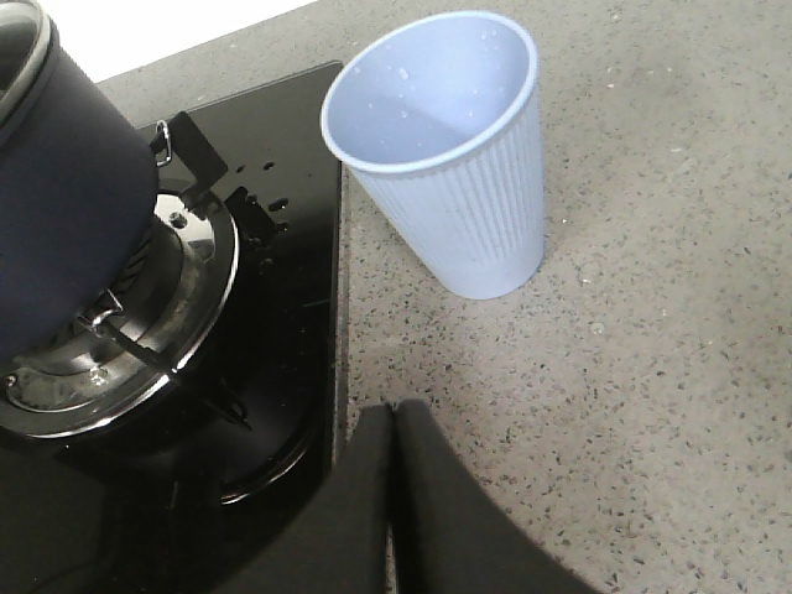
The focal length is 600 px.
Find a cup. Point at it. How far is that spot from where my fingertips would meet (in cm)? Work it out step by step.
Where the fingertips would meet: pixel (403, 448), depth ≈ 11.7 cm
Cup: pixel (430, 116), depth ≈ 27.6 cm
Forward = object depth − fingertip depth = 27.6 − 11.7 = 15.9 cm
Right of the fingertips ≈ 1.3 cm
Down from the fingertips ≈ -10.8 cm
Distance = √(forward² + right² + down²) = √(15.9² + 1.3² + (-10.8)²) = 19.3 cm
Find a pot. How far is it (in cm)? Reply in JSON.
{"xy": [78, 170], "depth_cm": 25.9}
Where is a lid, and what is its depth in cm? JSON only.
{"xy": [22, 19], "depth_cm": 28.6}
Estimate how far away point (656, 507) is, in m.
0.217
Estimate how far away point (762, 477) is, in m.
0.211
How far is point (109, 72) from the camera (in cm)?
55.0
